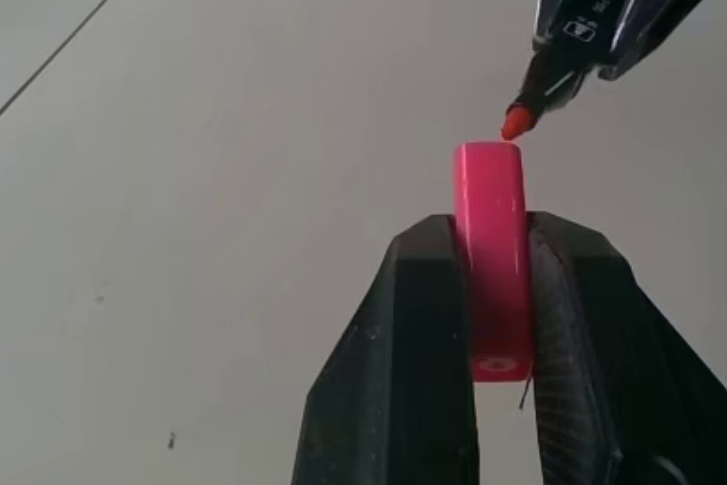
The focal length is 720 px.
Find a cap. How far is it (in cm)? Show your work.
Position in the image: (493, 220)
Edges: (485, 141), (501, 380)
Span in the image = sqrt((501 - 485)**2 + (380 - 141)**2) = 240 px
Actual span ~ 3.2 cm
Distance from the camera = focal length * actual span / span in the image = 720 * 3.2 / 240 = 9.6 cm
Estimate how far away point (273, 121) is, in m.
0.247
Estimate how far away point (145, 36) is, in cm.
27.7
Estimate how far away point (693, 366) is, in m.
0.067
